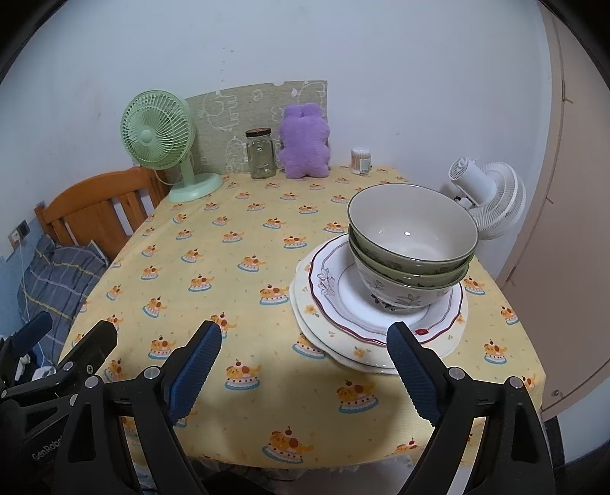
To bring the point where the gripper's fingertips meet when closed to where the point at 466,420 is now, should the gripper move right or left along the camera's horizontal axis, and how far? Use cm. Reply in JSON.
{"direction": "right", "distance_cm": 4.7}

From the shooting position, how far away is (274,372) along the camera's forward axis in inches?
8.60

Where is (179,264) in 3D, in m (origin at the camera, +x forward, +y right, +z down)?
(0.361, -0.211, 0.006)

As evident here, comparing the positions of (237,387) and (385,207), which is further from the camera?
(385,207)

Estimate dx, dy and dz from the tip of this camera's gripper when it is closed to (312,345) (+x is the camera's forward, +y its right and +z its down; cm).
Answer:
(11.3, 0.8, 5.5)

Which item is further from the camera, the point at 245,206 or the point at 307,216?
the point at 245,206

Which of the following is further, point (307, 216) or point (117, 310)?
point (307, 216)

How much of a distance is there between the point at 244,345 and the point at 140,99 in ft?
1.865

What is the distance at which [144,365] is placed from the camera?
0.217 metres

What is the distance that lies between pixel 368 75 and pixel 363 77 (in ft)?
0.051

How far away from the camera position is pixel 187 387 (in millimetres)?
69

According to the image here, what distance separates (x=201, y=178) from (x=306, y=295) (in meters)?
0.575

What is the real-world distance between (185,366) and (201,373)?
0.043 ft

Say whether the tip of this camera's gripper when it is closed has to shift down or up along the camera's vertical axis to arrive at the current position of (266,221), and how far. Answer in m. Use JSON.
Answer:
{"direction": "up", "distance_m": 0.112}

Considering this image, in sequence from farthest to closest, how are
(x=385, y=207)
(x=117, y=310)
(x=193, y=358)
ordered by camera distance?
(x=117, y=310), (x=385, y=207), (x=193, y=358)

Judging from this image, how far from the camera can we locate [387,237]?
9.53 inches

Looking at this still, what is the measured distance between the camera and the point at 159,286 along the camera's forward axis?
1.049 ft

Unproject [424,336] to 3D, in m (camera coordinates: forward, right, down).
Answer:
(0.185, 0.110, 0.069)

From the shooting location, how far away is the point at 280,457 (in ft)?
0.492

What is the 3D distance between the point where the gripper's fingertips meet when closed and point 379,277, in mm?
81

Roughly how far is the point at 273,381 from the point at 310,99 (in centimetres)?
69.1

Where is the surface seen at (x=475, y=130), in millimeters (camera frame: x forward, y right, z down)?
(590, 635, -481)

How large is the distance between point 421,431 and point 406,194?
0.809ft

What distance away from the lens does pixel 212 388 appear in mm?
203

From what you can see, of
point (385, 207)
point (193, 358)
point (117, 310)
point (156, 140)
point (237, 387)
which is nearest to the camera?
point (193, 358)

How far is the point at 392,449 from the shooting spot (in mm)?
147

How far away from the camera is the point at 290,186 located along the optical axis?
576mm
